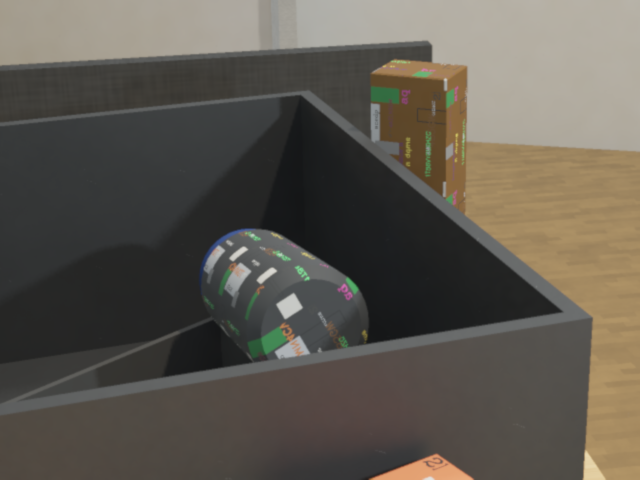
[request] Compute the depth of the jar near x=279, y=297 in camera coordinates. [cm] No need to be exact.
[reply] 63 cm.
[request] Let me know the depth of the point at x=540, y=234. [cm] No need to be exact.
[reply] 319 cm.
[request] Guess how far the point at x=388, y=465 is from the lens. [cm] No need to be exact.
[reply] 52 cm.
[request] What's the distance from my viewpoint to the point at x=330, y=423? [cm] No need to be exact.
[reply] 50 cm.
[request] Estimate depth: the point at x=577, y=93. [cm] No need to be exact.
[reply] 379 cm.
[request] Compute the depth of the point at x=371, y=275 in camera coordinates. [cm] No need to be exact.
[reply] 77 cm.
